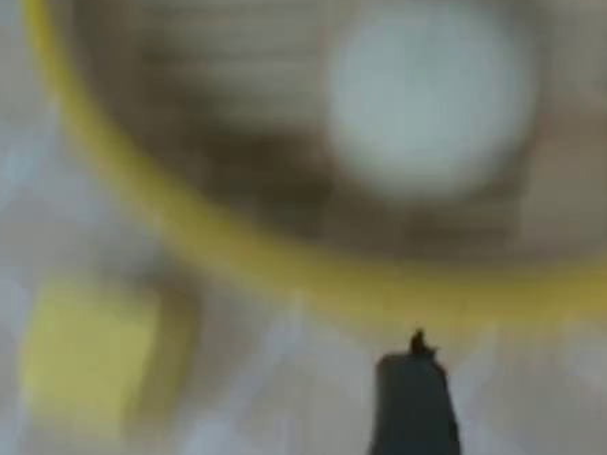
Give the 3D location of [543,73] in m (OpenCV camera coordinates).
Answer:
(0.062, -0.040, 0.325)

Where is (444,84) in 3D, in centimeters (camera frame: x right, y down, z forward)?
(3.3, -3.3, 28.9)

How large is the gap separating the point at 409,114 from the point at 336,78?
2.2 centimetres

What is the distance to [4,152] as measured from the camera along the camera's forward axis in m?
0.396

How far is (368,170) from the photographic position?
301mm

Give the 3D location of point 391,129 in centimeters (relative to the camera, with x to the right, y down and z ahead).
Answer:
(2.1, -2.3, 29.2)

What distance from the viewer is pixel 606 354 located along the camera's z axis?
1.084 feet

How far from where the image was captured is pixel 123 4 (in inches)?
13.97

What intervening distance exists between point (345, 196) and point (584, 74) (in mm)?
69

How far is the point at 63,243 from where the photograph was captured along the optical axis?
15.05 inches

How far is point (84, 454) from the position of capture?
36.3 centimetres

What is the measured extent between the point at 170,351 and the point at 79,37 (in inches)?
3.59

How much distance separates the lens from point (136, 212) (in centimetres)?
37.9

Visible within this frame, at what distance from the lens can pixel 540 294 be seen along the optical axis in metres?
0.272

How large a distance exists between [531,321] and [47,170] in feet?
0.591

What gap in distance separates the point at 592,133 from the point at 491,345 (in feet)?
0.207

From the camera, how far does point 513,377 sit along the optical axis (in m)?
0.334

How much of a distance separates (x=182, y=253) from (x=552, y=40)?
12.4 cm
